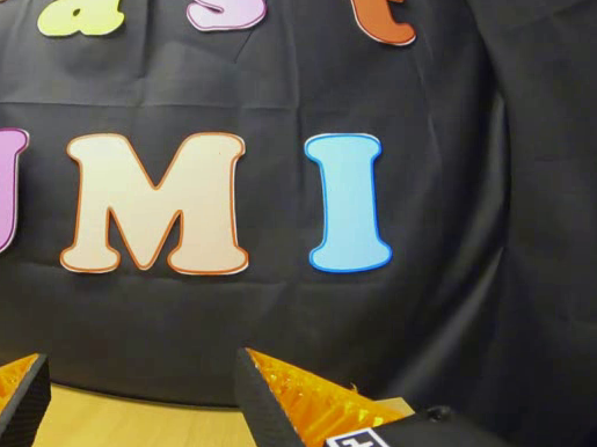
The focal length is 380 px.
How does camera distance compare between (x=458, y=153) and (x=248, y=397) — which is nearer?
(x=248, y=397)

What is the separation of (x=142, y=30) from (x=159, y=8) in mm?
91

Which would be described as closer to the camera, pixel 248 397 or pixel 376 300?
pixel 248 397

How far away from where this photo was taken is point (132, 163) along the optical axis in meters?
0.650

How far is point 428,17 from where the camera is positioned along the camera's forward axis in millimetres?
822

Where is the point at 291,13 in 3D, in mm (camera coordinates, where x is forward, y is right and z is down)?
(756, 32, -551)

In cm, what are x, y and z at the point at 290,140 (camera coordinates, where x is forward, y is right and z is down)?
(73.4, -1.1, -18.6)

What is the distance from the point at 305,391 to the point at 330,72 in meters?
0.774

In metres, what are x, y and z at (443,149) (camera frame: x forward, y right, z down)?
(0.787, 0.345, -0.170)

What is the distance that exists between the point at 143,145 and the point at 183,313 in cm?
38.5

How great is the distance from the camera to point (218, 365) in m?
0.677

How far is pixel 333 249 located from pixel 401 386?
0.432 meters

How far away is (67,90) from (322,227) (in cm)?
62.4

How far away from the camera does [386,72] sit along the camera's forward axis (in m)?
0.784

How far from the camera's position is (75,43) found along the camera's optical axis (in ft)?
2.075

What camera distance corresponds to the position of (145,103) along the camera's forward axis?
67.7cm

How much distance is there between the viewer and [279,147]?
0.729 meters

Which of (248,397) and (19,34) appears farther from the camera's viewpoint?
(19,34)

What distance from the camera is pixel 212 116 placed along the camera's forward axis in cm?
70.8

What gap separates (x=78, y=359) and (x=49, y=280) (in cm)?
20.5

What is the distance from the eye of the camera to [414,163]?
0.772 m
